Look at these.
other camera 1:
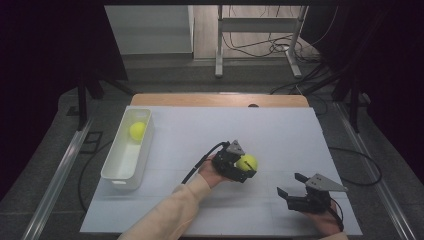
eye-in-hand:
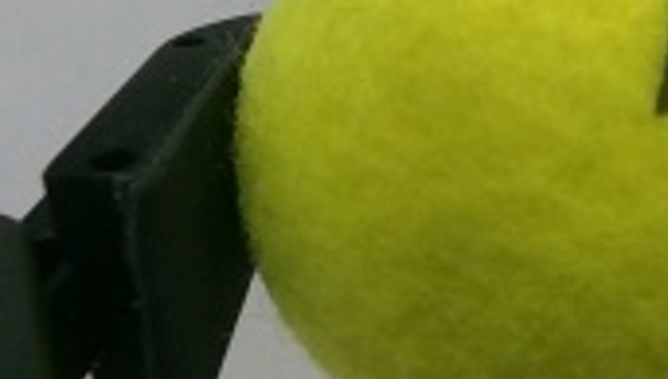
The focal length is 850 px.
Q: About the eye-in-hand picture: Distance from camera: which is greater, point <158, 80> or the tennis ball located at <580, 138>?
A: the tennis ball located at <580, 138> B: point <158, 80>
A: B: point <158, 80>
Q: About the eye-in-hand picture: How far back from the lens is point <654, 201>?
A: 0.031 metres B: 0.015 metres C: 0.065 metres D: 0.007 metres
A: C: 0.065 metres
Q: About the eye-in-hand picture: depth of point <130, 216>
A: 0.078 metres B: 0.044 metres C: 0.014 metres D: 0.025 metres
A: A: 0.078 metres
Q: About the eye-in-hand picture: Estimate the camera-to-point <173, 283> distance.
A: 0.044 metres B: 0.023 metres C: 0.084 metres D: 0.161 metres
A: C: 0.084 metres
